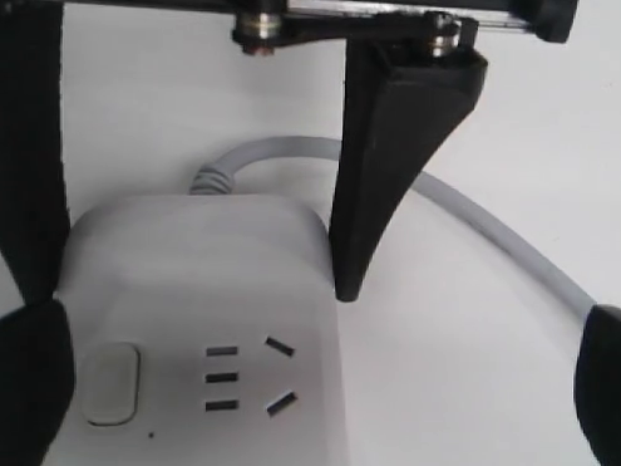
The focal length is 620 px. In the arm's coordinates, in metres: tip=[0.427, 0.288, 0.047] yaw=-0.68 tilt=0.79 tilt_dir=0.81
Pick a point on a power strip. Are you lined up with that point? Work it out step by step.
Power strip: pixel (206, 426)
Going straight down, the gripper lands at: (307, 404)
Gap right in the picture ≈ -0.025 m
Gap up in the picture ≈ -0.006 m
Picture right, in the arm's axes = (cos(yaw), sin(yaw)) = (cos(-0.68), sin(-0.68)) = (0.778, -0.629)
Picture up, in the arm's axes = (-sin(yaw), cos(yaw)) = (0.629, 0.778)
Move = gap right × picture right + gap up × picture up = -0.025 × (0.778, -0.629) + (-0.006) × (0.629, 0.778) = (-0.023, 0.011) m
Goal = tip + move = (0.427, 0.288) + (-0.023, 0.011) = (0.404, 0.299) m
Distance to move = √((-0.023)² + 0.011²) = 0.025 m
Lined up (within 0.02 m)? 0.025 ≥ 0.02, so no
